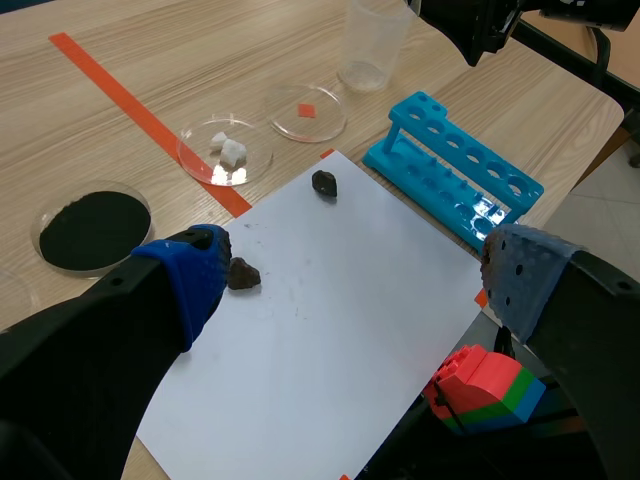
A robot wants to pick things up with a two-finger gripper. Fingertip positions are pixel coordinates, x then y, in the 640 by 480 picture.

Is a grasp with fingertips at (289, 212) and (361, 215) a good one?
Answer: No

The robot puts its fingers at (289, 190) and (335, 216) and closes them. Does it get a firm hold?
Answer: No

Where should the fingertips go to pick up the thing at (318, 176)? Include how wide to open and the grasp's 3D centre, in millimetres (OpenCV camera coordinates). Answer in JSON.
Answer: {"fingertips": [[300, 183], [347, 195]], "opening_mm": 47, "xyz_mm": [0, -56, 383]}

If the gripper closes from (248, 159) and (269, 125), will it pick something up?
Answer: No

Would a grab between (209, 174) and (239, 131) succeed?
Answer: Yes

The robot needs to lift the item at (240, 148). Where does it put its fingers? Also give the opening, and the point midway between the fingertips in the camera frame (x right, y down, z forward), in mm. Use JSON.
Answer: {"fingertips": [[193, 152], [260, 148]], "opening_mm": 65, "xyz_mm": [-95, -96, 391]}

